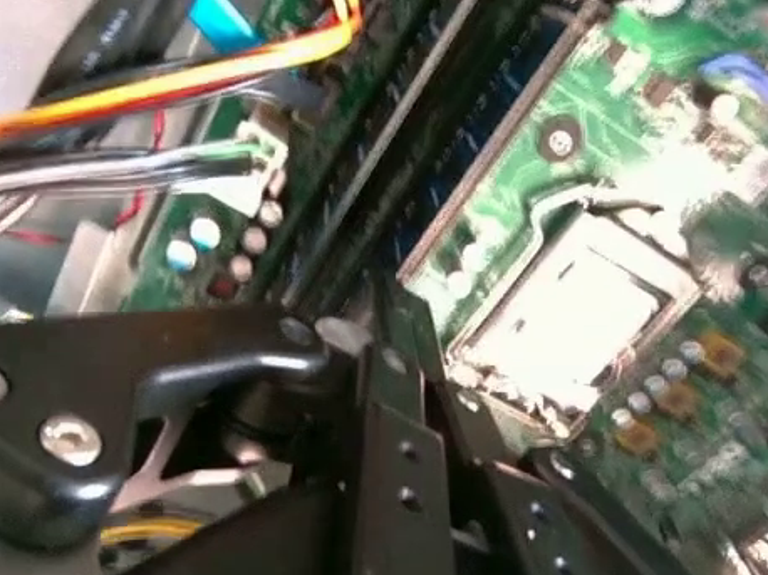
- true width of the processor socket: 63 mm.
